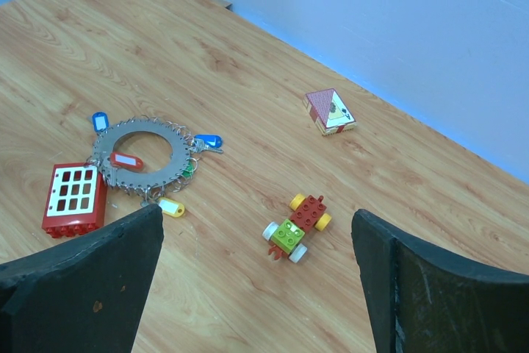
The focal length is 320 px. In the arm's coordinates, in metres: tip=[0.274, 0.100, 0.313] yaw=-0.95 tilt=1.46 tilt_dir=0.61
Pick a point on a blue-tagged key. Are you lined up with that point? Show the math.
Blue-tagged key: at (213, 140)
Going straight down, the gripper lands at: (228, 317)
Offset right in the image ≈ -0.047 m
Offset up in the image ≈ 0.271 m
Image right, in the arm's axes = (cos(yaw), sin(yaw)) = (cos(-0.95), sin(-0.95)) = (0.582, -0.813)
Image up, in the arm's axes = (-sin(yaw), cos(yaw)) = (0.813, 0.582)
Move = offset right × image right + offset up × image up = -0.047 × (0.582, -0.813) + 0.271 × (0.813, 0.582) = (0.193, 0.196) m
Goal = tip + move = (0.274, 0.100) + (0.193, 0.196) = (0.467, 0.296) m
Distance to move = √(0.193² + 0.196²) = 0.275 m
Lined up (within 0.02 m)? 0.275 ≥ 0.02, so no
